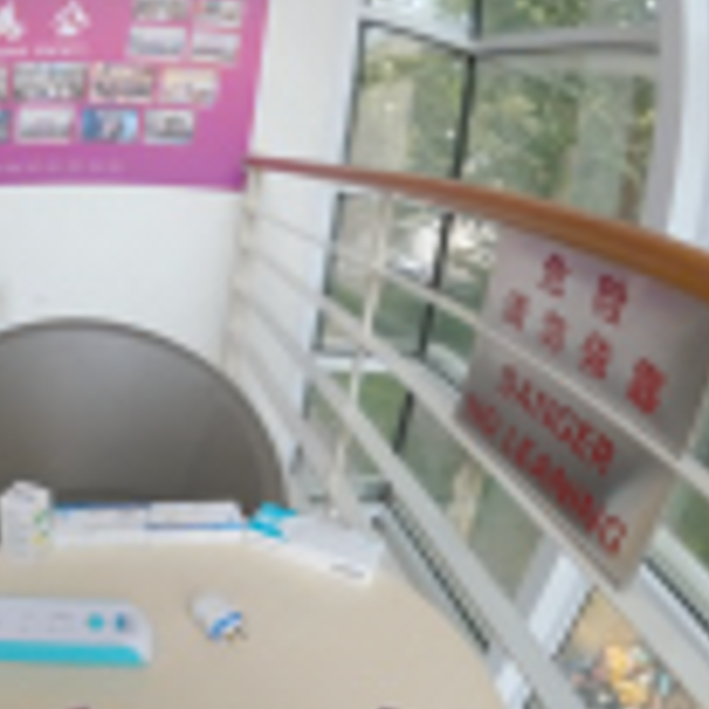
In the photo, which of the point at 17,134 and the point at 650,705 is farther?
the point at 17,134

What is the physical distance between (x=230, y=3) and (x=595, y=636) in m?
2.60

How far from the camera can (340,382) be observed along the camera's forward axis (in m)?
2.89

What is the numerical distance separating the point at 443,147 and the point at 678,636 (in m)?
2.51

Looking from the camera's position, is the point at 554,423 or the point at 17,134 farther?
the point at 17,134

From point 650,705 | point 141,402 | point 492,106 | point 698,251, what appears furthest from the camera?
point 492,106

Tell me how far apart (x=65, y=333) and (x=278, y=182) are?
55.72 inches

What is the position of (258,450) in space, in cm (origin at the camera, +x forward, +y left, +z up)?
(121.8, 19.7, -19.6)

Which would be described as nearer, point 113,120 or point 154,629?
point 154,629

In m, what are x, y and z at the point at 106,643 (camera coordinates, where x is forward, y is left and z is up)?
(0.440, 0.209, -0.243)

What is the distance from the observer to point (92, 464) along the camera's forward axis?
118.6 cm

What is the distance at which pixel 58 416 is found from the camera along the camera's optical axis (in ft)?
3.80

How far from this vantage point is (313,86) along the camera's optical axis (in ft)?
7.57

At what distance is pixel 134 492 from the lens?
1213mm

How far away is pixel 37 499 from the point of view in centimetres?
54.9

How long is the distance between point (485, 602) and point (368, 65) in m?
2.31

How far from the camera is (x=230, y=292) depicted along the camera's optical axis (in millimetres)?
2466

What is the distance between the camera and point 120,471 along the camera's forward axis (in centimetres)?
120.9

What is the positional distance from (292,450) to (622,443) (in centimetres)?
229.9

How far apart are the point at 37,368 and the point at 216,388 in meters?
0.39

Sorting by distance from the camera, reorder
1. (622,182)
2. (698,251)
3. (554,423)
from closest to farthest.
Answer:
(698,251) → (554,423) → (622,182)

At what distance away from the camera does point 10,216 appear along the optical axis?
204.3 centimetres

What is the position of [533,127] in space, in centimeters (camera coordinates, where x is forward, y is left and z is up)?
(232.5, -77.3, 98.0)
